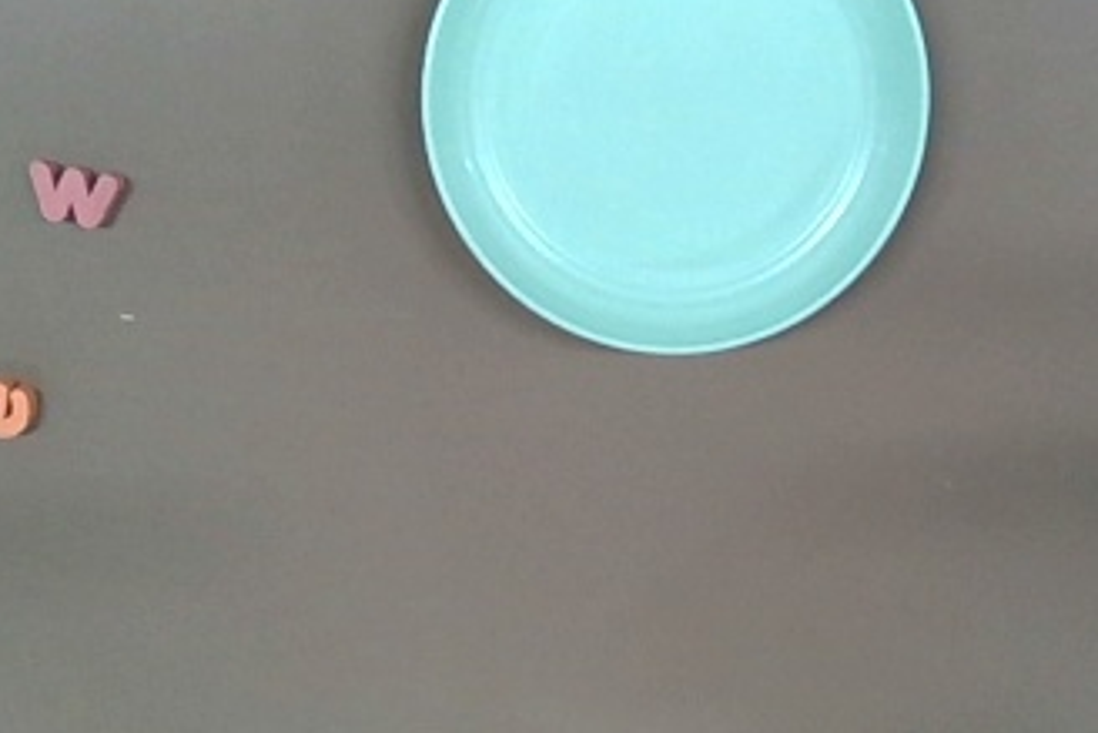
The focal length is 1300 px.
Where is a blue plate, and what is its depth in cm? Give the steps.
Location: (674, 55)
Opposite edges: (423, 98), (928, 98)
Apparent size = 928 - 423 = 505 px
Actual size ≈ 19.8 cm
Depth = focal length · actual size / apparent size = 1300 · 19.8 / 505 = 51.0 cm
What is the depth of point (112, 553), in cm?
58.1
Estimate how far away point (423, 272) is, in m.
0.548
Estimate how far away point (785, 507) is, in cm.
58.0
